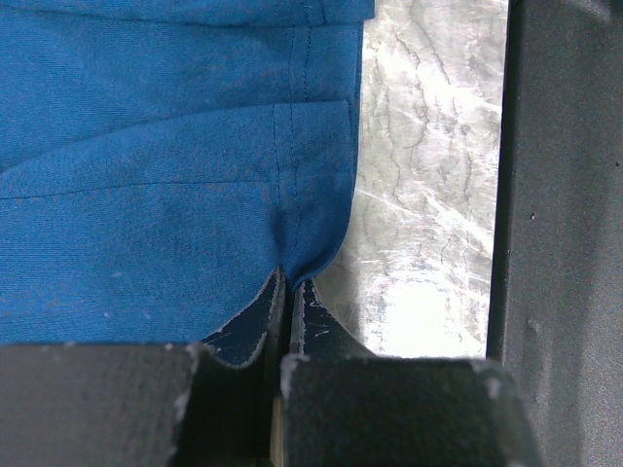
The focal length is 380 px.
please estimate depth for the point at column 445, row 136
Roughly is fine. around 15 cm
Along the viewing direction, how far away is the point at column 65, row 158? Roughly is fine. around 15 cm
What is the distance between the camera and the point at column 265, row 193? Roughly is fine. around 15 cm
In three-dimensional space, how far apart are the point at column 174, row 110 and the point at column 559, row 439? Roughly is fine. around 20 cm
